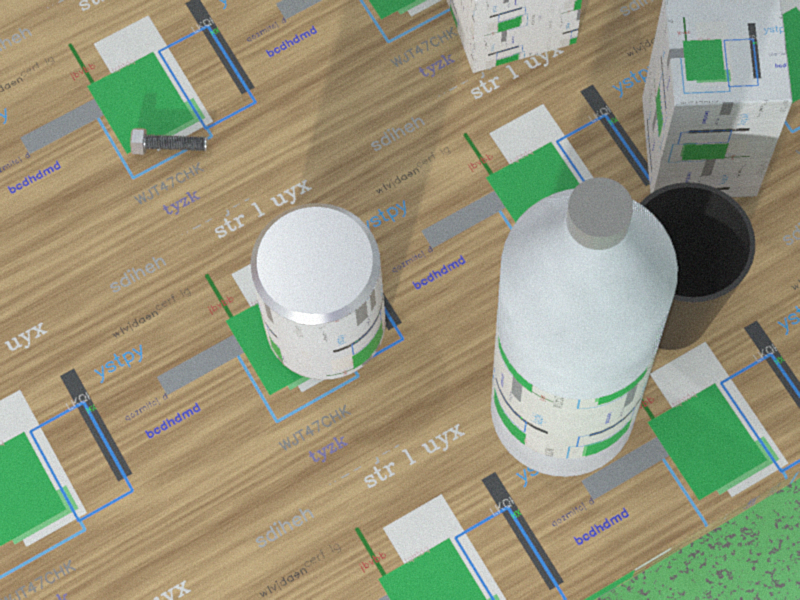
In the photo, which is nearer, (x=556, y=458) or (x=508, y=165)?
(x=556, y=458)

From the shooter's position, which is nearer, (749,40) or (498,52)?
(749,40)

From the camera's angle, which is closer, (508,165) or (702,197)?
(702,197)

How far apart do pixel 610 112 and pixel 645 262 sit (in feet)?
1.107

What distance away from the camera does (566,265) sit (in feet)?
3.052

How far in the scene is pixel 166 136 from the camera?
4.106 feet

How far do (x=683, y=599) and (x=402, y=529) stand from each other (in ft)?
2.153

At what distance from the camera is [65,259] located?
1235 millimetres

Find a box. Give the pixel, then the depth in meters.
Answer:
[716,93], 1.113 meters

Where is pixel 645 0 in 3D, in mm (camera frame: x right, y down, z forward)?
(162, -197, 1290)

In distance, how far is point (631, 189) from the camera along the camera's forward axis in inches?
48.94

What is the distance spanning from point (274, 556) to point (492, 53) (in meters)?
0.351

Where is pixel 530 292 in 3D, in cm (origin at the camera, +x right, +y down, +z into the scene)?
(6.4, -0.4, 95.5)

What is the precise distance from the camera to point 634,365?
3.301ft

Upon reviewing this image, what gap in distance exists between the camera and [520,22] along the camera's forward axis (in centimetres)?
122.8

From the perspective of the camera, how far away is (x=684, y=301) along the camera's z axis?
1094 mm

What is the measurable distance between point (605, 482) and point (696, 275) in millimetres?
141

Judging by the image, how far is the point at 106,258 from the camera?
123.5cm

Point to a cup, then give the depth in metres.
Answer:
(701,255), 1.182 metres
